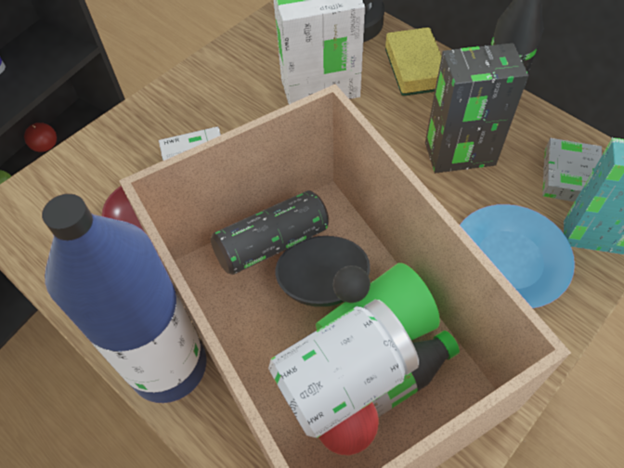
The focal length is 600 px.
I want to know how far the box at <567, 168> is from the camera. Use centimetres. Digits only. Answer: 79.2
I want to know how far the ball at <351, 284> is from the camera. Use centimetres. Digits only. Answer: 62.1
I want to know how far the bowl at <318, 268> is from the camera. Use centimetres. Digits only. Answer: 73.0
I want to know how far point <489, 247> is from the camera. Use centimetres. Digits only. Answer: 75.7
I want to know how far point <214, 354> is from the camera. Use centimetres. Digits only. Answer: 51.9
